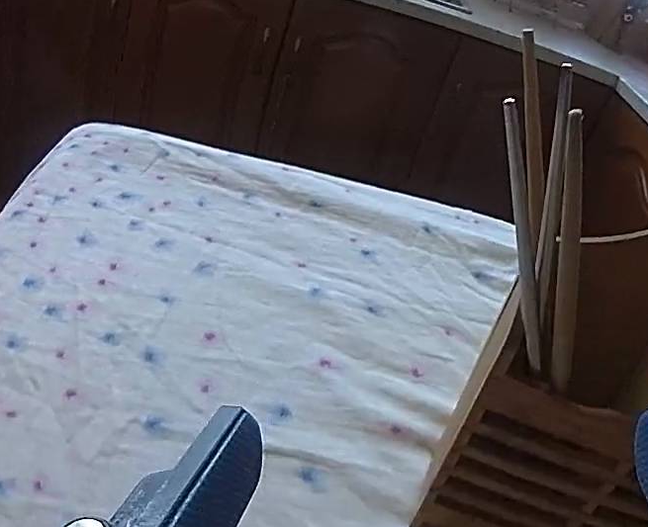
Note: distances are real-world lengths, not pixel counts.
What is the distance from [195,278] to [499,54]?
100.4 cm

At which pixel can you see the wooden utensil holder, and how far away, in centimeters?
(550, 483), 23.8 centimeters

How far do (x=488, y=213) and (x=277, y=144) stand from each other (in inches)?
20.19

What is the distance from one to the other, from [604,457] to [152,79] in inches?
49.93

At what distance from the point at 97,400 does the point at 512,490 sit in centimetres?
21.1

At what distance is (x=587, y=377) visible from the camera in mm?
264

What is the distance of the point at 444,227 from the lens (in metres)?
0.52

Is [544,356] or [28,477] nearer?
[544,356]

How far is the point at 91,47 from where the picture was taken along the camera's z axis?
1.25 m

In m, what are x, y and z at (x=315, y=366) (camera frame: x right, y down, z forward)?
(-0.006, 0.061, 0.361)

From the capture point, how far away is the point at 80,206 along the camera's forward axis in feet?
1.42

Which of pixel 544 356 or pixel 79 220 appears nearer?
pixel 544 356

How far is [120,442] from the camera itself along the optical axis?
11.23 inches

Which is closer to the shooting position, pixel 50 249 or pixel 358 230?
pixel 50 249

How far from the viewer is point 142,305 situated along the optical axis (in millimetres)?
368

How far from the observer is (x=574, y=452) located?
0.745 ft

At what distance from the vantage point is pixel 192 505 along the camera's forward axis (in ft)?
0.29

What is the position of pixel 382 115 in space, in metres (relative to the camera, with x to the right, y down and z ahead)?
(0.121, -0.320, 1.290)
